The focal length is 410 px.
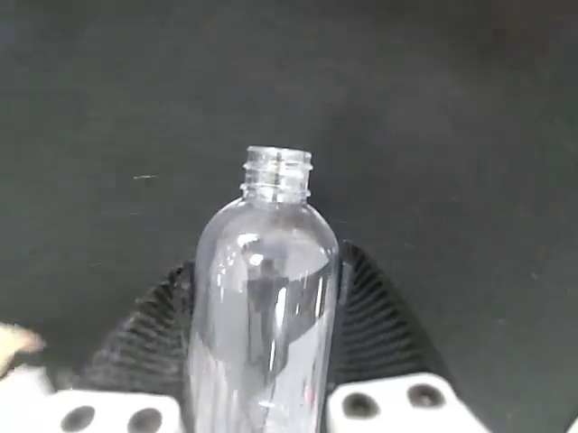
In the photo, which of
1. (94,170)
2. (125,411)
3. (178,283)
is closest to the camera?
(125,411)

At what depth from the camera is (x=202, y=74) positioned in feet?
0.492

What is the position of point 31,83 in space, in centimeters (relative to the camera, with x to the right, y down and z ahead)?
(-8.9, -4.5, 14.5)

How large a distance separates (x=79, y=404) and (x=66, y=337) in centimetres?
12.7

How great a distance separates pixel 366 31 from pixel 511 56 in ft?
0.194

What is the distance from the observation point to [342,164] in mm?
169

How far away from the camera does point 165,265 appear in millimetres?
178

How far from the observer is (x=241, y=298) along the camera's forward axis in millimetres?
113

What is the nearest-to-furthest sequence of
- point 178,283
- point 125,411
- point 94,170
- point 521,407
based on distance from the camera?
point 125,411 < point 178,283 < point 94,170 < point 521,407

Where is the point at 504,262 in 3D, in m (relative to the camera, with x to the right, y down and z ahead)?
(0.104, 0.024, 0.194)

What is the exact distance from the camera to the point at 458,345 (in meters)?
0.209

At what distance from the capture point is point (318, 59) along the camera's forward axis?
0.152 meters

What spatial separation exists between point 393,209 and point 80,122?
0.129 m

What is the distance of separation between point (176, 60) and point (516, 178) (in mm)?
148

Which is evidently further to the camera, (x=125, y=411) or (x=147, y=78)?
(x=147, y=78)

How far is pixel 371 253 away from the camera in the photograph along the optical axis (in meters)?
0.185

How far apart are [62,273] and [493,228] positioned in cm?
19.0

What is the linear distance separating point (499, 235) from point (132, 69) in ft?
0.557

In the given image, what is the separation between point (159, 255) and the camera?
6.93 inches

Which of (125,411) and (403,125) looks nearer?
(125,411)

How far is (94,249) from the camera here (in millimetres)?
172

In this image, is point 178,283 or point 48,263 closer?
point 178,283

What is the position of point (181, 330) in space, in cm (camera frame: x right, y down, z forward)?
(-2.6, 3.0, 10.3)
